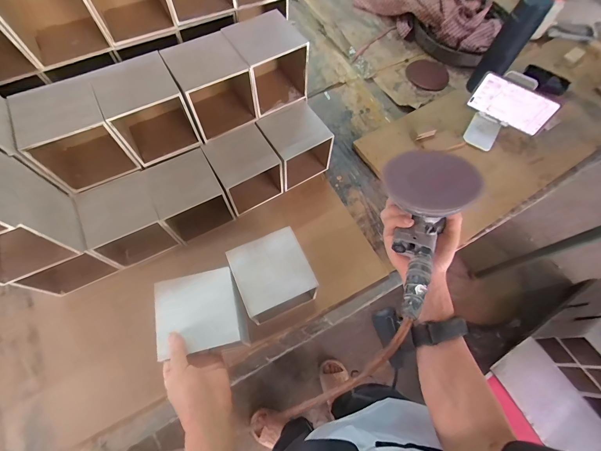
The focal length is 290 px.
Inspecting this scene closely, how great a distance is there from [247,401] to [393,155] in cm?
111.3

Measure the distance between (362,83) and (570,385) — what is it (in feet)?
4.531

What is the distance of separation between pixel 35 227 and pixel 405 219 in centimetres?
47.4

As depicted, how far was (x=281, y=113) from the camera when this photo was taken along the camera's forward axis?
21.45 inches

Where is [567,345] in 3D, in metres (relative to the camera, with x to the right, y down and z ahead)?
(0.988, 0.446, 1.066)

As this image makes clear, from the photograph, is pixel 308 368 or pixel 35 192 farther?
pixel 308 368

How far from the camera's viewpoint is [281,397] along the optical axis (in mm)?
1184

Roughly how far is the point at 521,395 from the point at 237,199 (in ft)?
4.367

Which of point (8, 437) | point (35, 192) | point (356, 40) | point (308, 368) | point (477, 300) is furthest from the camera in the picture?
point (477, 300)

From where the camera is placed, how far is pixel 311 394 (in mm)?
1172

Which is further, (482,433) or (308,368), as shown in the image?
(308,368)

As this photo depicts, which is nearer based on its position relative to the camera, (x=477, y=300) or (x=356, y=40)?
(x=356, y=40)

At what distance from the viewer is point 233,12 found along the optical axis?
529 millimetres

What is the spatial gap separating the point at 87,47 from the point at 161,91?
0.193m

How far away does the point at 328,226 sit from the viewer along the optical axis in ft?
1.922

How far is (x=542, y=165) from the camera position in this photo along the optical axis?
0.806 m

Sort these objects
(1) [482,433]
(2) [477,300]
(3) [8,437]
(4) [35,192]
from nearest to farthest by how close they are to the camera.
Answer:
(1) [482,433] → (4) [35,192] → (3) [8,437] → (2) [477,300]

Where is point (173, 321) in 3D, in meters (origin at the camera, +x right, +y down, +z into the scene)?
(-0.177, 0.134, 0.403)

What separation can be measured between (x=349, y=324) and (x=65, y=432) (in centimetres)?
95.6

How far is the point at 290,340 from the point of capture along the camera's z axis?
51.0cm

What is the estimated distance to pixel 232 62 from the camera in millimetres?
460

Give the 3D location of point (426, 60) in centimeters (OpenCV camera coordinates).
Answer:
(36.2, -47.6, 82.8)

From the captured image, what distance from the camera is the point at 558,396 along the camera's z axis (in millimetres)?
1110
